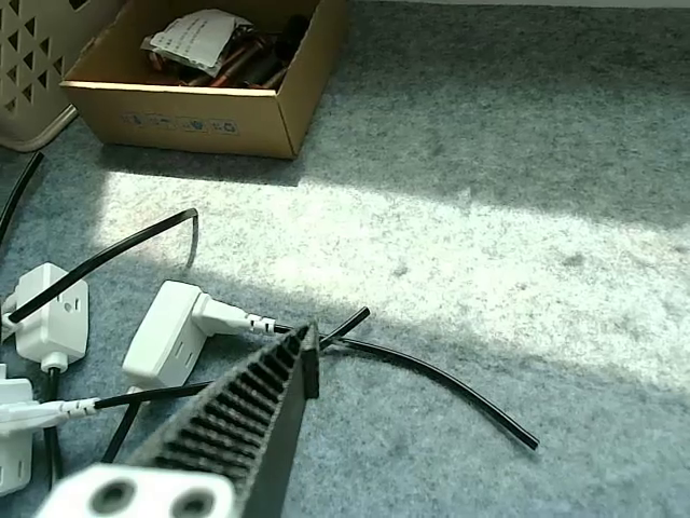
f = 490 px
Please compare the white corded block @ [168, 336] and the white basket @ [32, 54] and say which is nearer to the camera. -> The white corded block
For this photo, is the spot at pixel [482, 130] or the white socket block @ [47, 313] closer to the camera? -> The white socket block @ [47, 313]
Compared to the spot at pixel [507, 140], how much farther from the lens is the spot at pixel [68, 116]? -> 2.8 inches
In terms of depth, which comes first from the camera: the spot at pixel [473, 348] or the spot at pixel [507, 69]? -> The spot at pixel [473, 348]
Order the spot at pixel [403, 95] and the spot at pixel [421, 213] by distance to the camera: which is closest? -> The spot at pixel [421, 213]
